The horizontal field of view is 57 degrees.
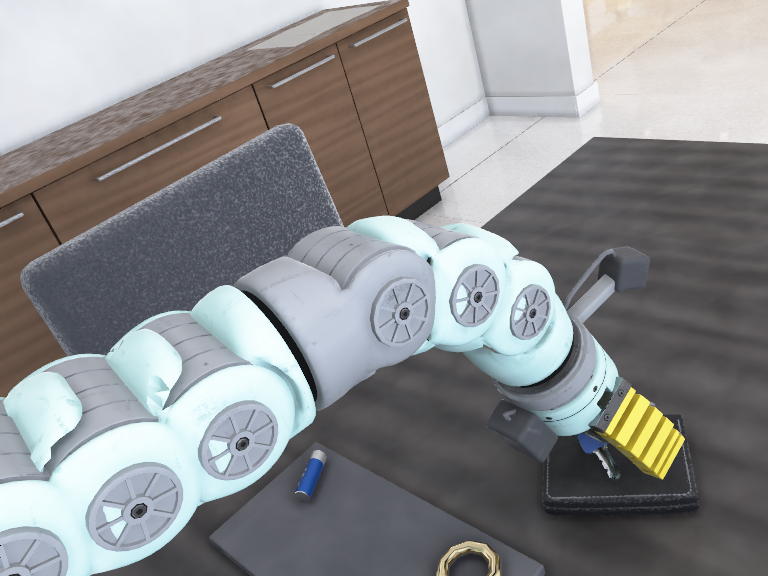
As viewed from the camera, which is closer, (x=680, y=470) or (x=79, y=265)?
(x=680, y=470)

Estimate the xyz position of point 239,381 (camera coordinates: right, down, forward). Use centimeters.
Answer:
(-5.9, 3.8, 29.4)

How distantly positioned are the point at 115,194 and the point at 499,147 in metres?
1.86

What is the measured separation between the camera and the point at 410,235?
353mm

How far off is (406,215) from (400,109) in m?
0.42

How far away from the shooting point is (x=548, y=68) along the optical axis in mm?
3276

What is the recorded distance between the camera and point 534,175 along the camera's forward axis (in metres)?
2.89

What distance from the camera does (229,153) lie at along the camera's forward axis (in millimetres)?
1058

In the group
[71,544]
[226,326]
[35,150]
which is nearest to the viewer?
[71,544]

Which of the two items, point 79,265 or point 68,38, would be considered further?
point 68,38

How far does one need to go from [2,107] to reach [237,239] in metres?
1.49

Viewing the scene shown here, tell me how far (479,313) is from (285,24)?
2.61 metres

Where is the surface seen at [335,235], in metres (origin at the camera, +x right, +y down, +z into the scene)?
(-0.025, -0.027, 0.363)

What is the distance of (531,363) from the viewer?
419 mm

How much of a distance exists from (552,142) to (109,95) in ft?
5.97

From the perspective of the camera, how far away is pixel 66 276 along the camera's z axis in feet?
2.92

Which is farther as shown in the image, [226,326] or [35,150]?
[35,150]

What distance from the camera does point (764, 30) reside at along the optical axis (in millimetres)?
3582

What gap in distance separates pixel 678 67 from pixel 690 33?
0.55 meters

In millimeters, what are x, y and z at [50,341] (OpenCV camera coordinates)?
(-884, 142, 1891)

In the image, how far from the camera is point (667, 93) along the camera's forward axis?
323.5 cm

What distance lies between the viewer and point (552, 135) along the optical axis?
3196mm

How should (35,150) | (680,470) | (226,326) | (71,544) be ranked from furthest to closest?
(35,150), (680,470), (226,326), (71,544)
